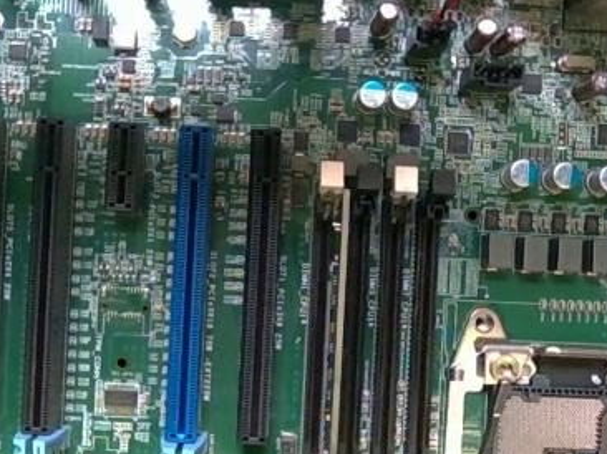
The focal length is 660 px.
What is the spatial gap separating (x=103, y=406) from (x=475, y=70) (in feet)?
0.48

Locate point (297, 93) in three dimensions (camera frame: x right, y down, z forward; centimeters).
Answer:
(-0.2, -4.0, 19.9)

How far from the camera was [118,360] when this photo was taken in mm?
189

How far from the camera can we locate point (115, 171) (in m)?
0.19

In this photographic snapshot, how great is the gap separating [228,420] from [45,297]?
64mm

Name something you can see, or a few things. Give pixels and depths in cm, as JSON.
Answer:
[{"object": "ram", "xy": [339, 345], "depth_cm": 19.1}]

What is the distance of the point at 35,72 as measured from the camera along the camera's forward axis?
19.4 centimetres

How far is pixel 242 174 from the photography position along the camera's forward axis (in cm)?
19.6

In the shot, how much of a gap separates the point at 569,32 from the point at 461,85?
0.126 ft

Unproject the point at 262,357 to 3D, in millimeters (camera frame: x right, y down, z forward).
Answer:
(-12, 38, 189)

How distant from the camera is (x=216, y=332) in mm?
192

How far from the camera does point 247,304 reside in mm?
190

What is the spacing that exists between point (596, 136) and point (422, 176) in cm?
5.5

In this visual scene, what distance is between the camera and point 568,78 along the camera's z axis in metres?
0.20

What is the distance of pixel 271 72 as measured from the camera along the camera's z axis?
19.9cm
